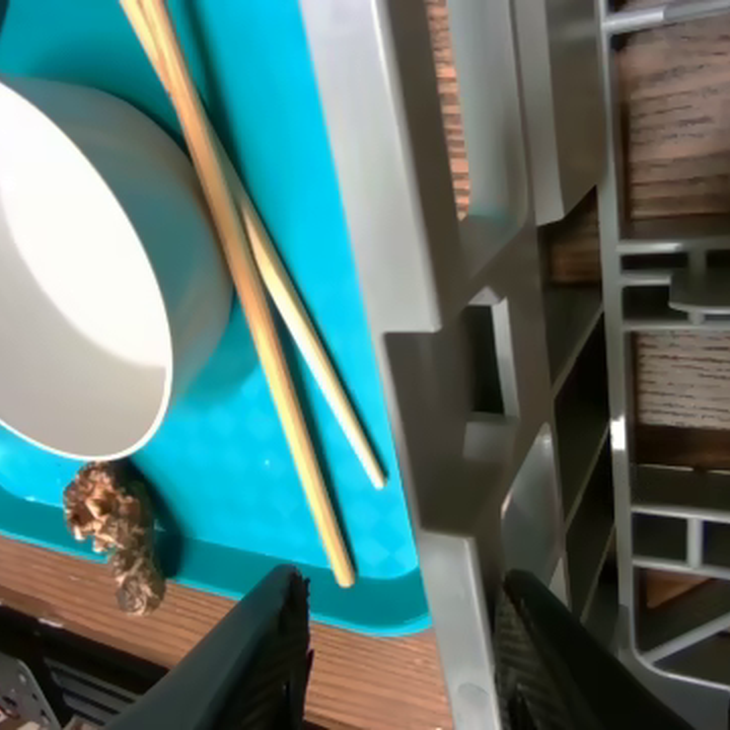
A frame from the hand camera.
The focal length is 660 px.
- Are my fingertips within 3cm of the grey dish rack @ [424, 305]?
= no
